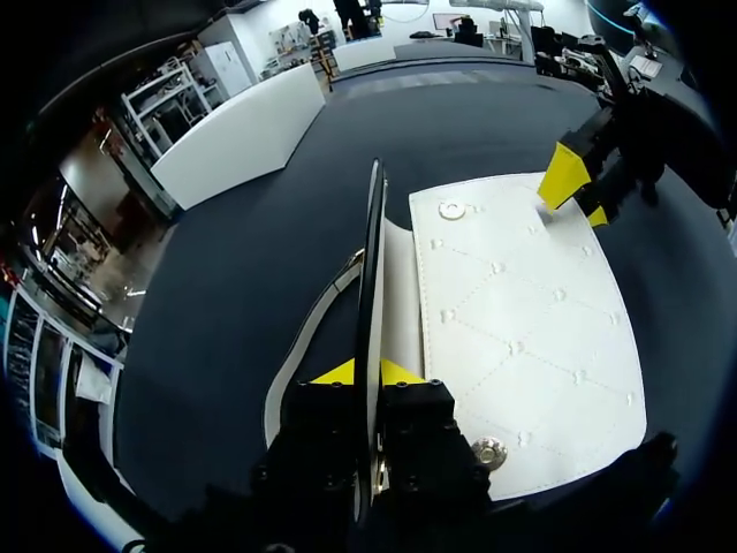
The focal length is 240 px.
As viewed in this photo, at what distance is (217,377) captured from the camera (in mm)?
196

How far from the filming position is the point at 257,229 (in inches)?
11.98

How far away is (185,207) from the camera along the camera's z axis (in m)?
0.45

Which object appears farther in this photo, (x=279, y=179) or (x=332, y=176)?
(x=279, y=179)

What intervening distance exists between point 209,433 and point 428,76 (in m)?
0.96

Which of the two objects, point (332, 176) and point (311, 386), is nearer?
point (311, 386)

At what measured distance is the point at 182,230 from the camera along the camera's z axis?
0.40m

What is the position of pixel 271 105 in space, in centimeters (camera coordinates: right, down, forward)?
(-17.1, -29.9, 33.0)

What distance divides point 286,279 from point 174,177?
0.43m

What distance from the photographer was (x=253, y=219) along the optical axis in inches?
12.64

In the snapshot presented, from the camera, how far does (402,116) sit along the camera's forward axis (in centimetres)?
39.6

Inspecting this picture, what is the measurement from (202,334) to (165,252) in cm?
30.0

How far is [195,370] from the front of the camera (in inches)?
8.14

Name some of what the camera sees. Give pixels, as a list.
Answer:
- ring-shaped stud (453, 211)
- round metal snap (489, 452)

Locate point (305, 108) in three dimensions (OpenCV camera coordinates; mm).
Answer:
(-146, -389, 463)

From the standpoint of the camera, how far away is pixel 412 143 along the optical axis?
1.067 feet

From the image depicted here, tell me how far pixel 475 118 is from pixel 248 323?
0.47 m

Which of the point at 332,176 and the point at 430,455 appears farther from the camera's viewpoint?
the point at 332,176
